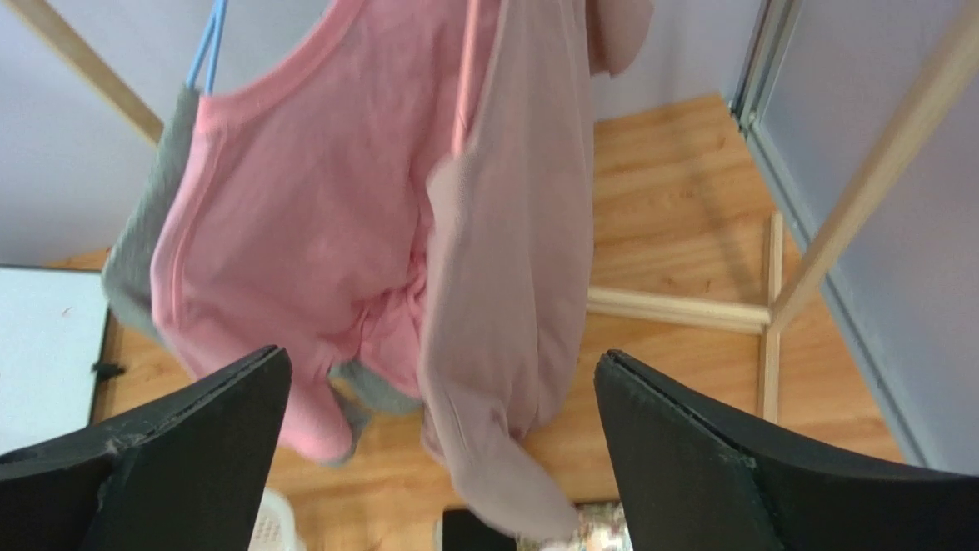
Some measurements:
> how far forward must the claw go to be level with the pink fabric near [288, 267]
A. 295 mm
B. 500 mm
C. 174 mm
C
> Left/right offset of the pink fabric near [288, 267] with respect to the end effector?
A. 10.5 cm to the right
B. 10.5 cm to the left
B
